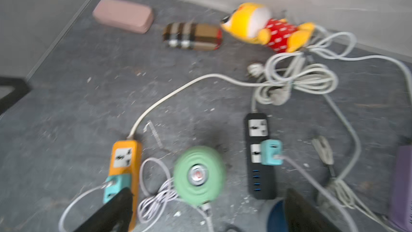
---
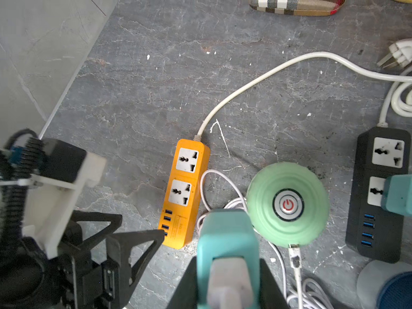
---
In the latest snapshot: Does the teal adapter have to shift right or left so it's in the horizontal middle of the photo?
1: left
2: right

1: left

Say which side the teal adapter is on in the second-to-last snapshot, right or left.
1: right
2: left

1: right

